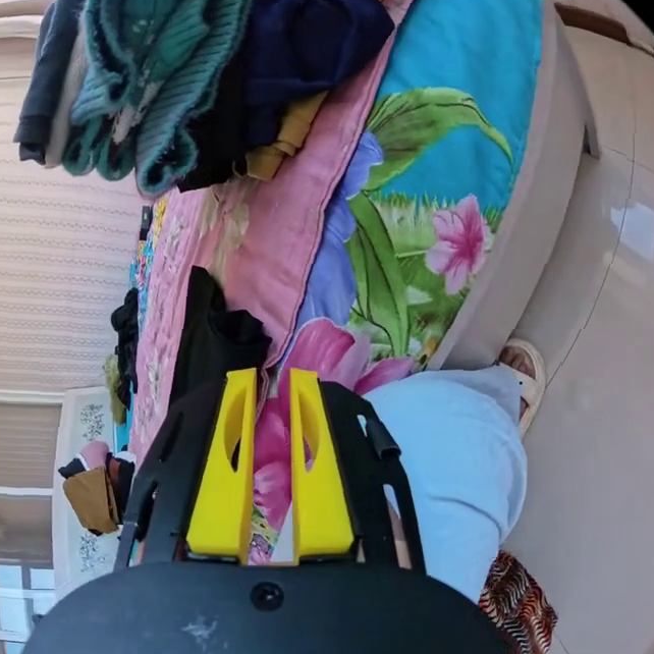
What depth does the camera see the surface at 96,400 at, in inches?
About 67.9 inches
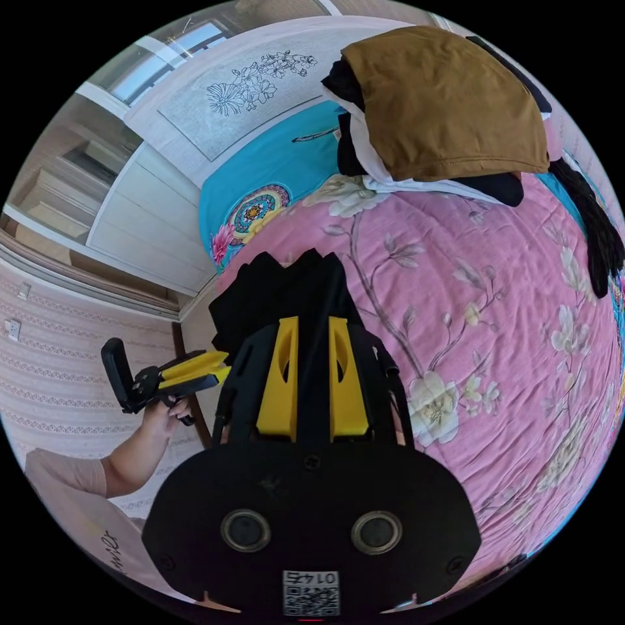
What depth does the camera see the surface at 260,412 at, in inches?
About 2.5 inches
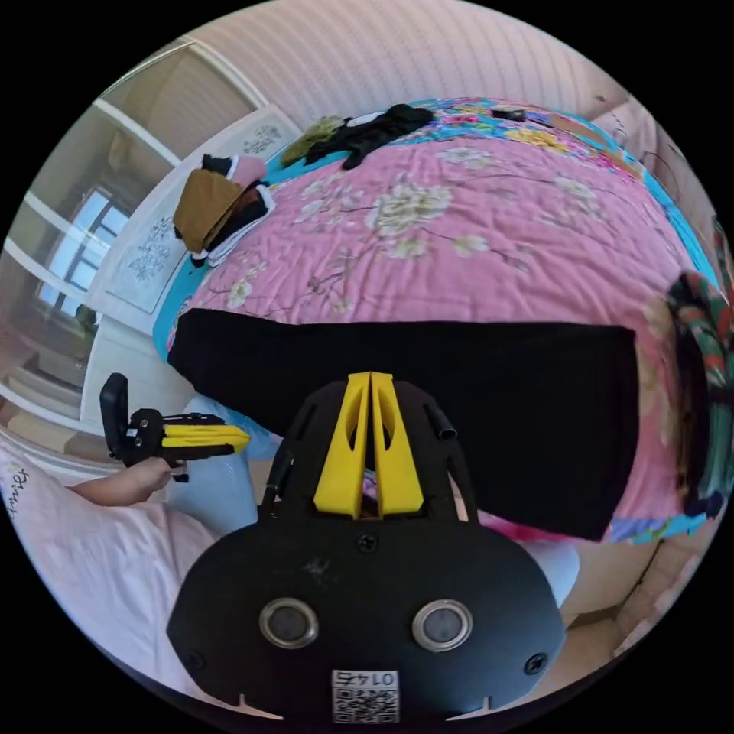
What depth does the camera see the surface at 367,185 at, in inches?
About 14.5 inches
